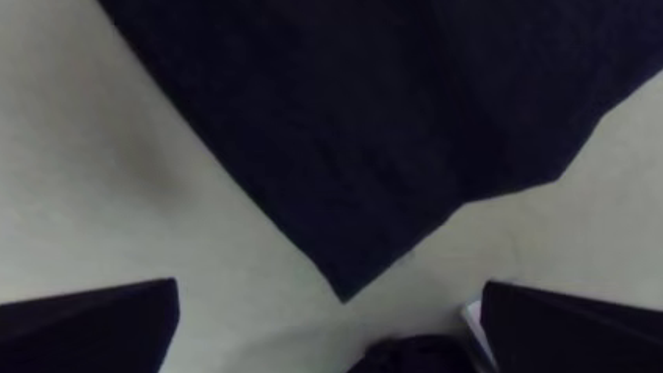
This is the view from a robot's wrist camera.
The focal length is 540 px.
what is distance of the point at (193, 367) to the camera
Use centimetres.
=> 17.1 cm
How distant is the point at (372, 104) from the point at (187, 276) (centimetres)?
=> 7.1 cm
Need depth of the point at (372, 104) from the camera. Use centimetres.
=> 13.6 cm
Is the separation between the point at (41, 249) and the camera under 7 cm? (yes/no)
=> No
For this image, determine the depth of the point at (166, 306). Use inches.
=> 4.2 in
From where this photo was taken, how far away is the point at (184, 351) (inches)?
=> 6.5 in
